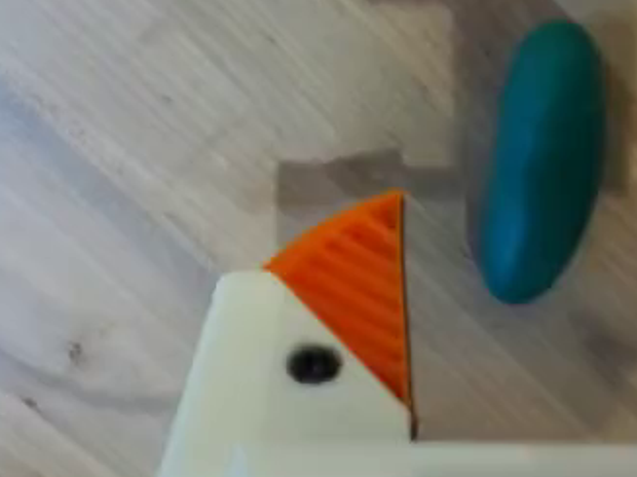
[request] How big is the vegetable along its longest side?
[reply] 9cm
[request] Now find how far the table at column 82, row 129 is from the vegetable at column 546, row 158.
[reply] 14cm
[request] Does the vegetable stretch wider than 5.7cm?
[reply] No
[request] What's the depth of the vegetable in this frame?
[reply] 20cm
